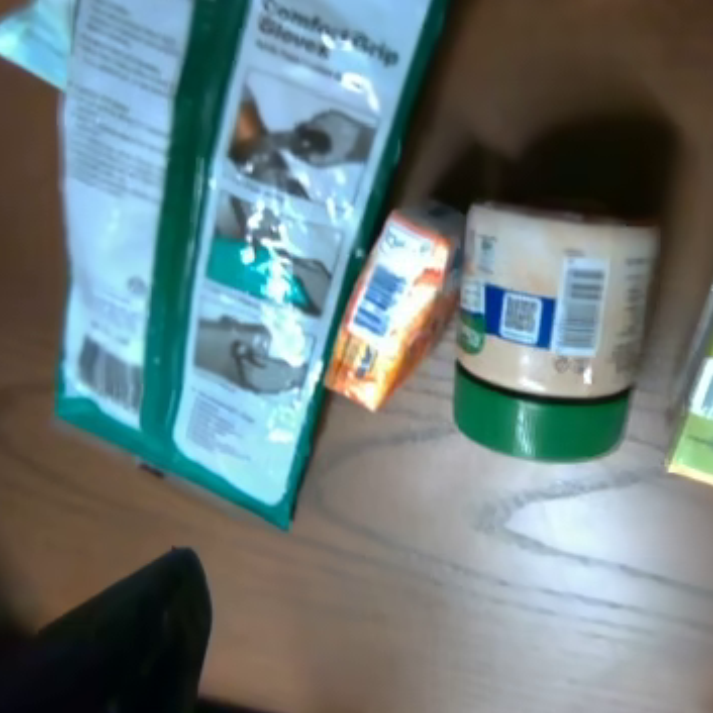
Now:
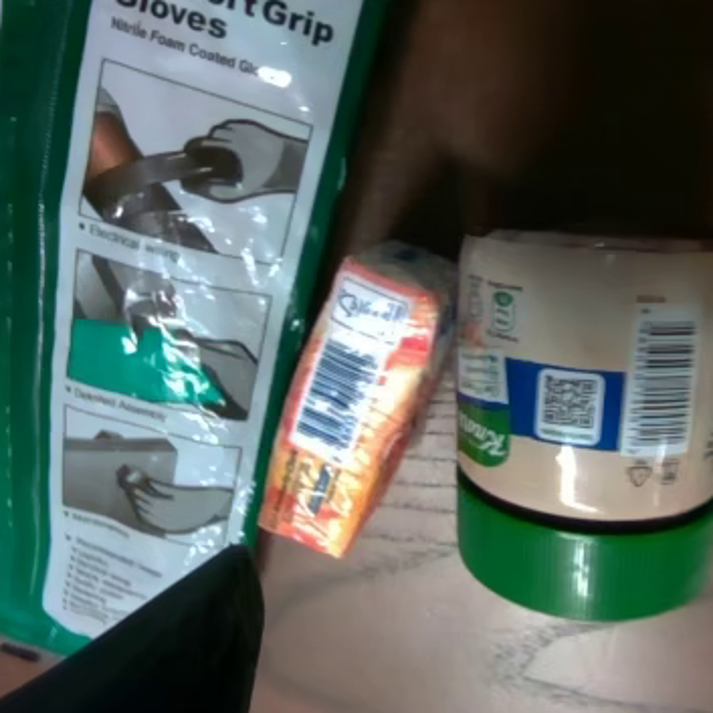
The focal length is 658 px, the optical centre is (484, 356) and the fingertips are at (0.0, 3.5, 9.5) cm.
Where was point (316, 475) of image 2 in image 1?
[363, 353]
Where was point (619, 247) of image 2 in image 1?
[561, 218]
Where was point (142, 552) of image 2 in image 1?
[242, 404]
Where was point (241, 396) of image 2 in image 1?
[318, 300]
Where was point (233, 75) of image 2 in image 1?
[330, 82]
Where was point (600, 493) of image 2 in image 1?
[538, 376]
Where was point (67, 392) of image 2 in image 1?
[204, 287]
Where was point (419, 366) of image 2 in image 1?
[434, 287]
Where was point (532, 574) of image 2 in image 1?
[494, 426]
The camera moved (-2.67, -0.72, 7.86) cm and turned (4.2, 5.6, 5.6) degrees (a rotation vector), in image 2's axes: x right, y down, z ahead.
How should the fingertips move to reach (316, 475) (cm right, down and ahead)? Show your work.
Same point in image 1: (363, 353)
Lens distortion: small
Corrected for the turn = (363, 353) rotated by (-4.2, -5.6, -5.6) degrees = (297, 417)
Parallax in y = 417 - 475 = -58 px
Pixels from centre = 417 - 356 = 61 px
Depth = (focal length * move down - pixels from centre * move ahead) / parallax = (658 * (-0.72) - 61 * 7.86) / (-58) = (-473.76 - 479.46) / (-58) = -953.22 / (-58) = 16.4 cm
Right of the camera = (x - centre x) * depth / focal length = (316 - 484) * 16.4 / 658 = -4.2 cm
Down from the camera = (y - centre y) * depth / focal length = (475 - 356) * 16.4 / 658 = 3.0 cm
Offset = (right, down, depth) - fingertips = (-4.2, 3.0, 16.4) - (0.0, 3.5, 9.5) = (-4.2, -0.5, 6.9) cm
Between the fingers? no
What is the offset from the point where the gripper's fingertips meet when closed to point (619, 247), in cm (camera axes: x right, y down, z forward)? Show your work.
Same point in image 1: (561, 218)
Lens distortion: small
Corrected for the turn = (561, 218) rotated by (-4.2, -5.6, -5.6) degrees = (485, 265)
Parallax in x = 485 - 619 = -134 px
Pixels from centre = 485 - 484 = 1 px
Depth = (focal length * move right - pixels from centre * move ahead) / parallax = (658 * (-2.67) - 1 * 7.86) / (-134) = (-1756.86 - 7.86) / (-134) = -1764.72 / (-134) = 13.2 cm
Right of the camera = (x - centre x) * depth / focal length = (619 - 484) * 13.2 / 658 = 2.7 cm
Down from the camera = (y - centre y) * depth / focal length = (247 - 356) * 13.2 / 658 = -2.2 cm
Offset = (right, down, depth) - fingertips = (2.7, -2.2, 13.2) - (0.0, 3.5, 9.5) = (2.7, -5.7, 3.7) cm
Between the fingers? no
